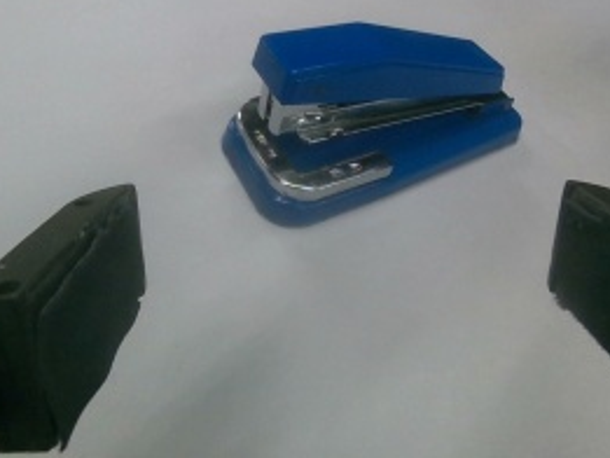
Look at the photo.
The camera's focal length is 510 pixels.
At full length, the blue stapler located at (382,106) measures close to 12 cm.
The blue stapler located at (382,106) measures 7 cm across.
